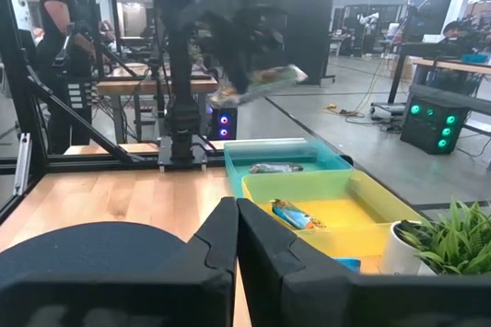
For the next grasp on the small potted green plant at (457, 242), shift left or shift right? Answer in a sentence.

The side of the gripper that the small potted green plant at (457, 242) is on is the right.

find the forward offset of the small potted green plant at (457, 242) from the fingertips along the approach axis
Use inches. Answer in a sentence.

The axial distance from the jaws to the small potted green plant at (457, 242) is 6.8 inches.

